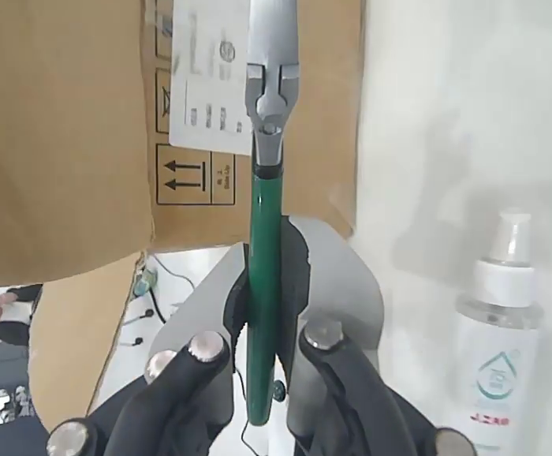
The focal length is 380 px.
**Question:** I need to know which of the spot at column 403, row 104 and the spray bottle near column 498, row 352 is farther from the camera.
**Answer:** the spot at column 403, row 104

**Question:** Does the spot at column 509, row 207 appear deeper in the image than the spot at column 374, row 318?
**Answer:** yes

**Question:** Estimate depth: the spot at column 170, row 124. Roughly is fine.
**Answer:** 198 mm

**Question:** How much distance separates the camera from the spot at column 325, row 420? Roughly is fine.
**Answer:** 80 mm

